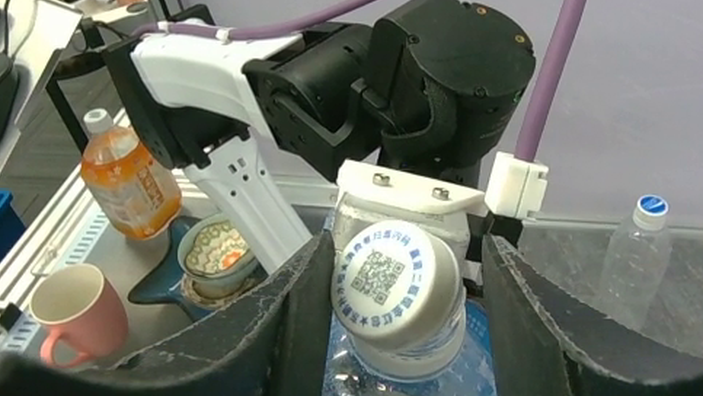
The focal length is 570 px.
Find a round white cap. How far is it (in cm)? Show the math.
Pixel: (398, 293)
Opposite edges: (375, 225), (415, 345)
Size in pixels = sqrt((415 - 375)^2 + (345 - 225)^2) = 126 px
Actual size ≈ 3.0 cm
Distance = focal length * actual size / size in pixels = 570 * 3.0 / 126 = 13.6 cm
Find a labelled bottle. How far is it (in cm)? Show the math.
Pixel: (638, 258)
Opposite edges: (608, 248), (665, 270)
Size in pixels = sqrt((665 - 608)^2 + (270 - 248)^2) = 61 px
Actual size ≈ 6.2 cm
Distance = focal length * actual size / size in pixels = 570 * 6.2 / 61 = 57.9 cm
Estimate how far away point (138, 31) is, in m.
0.473
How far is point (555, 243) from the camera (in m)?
0.806
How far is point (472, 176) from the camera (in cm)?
28.2
